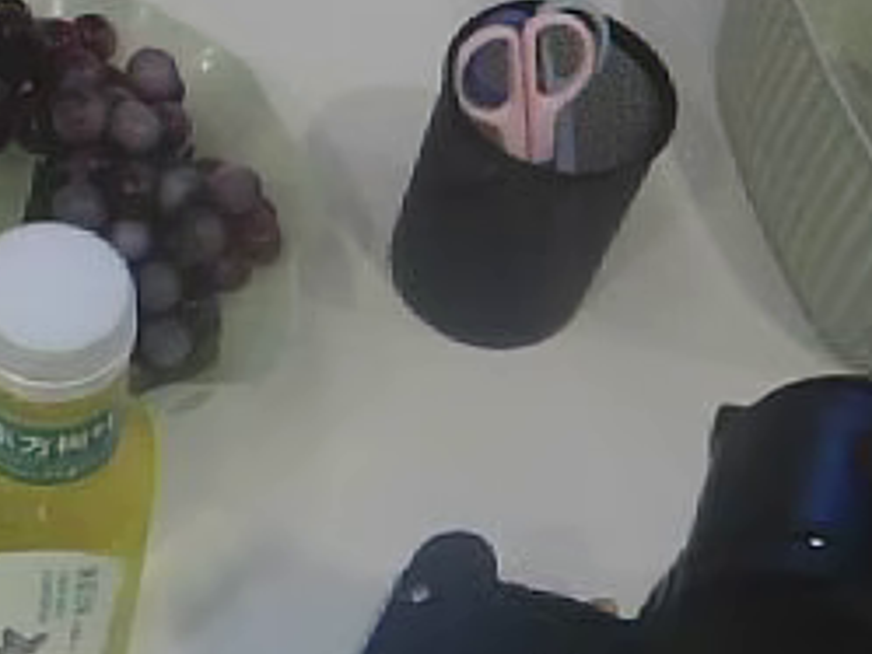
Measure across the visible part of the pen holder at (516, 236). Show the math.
Actual size ≈ 7.5 cm
Opposite edges: (421, 147), (626, 207)
Size in the image = √((626 − 421)² + (207 − 147)²) = 214 px
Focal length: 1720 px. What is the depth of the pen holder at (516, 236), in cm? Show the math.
Depth = focal length × actual size ÷ size in the image = 1720 × 7.5 ÷ 214 = 60.3 cm
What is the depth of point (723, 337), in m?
0.678
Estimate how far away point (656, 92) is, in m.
0.606
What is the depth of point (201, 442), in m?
0.623
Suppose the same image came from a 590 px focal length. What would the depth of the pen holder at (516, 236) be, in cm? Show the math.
Depth = focal length × actual size ÷ size in the image = 590 × 7.5 ÷ 214 = 20.7 cm
